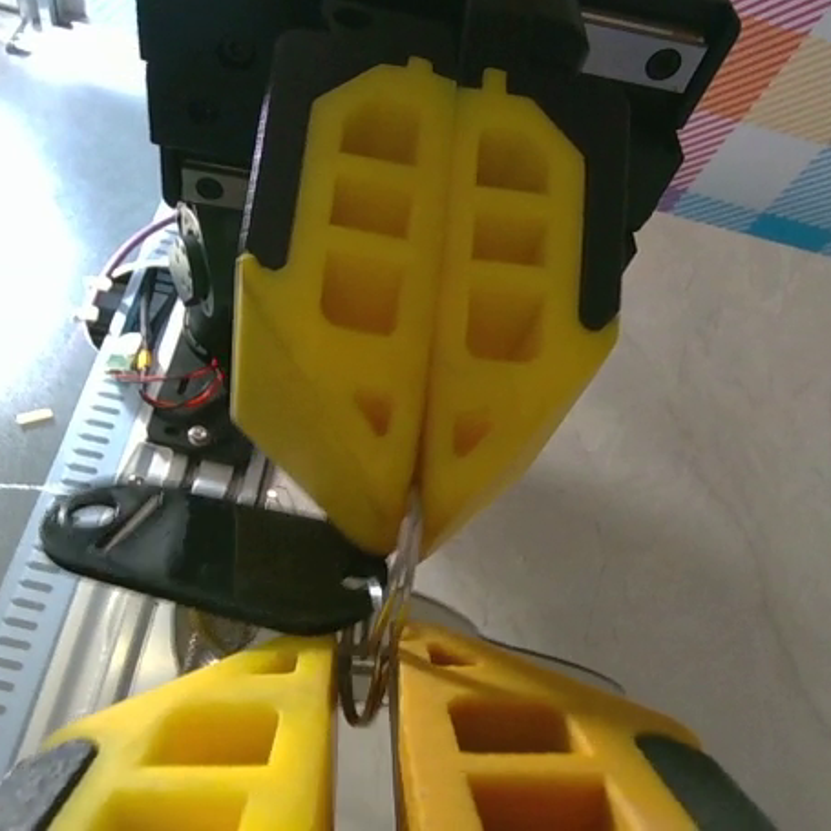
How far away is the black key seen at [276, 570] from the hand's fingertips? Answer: 17 millimeters
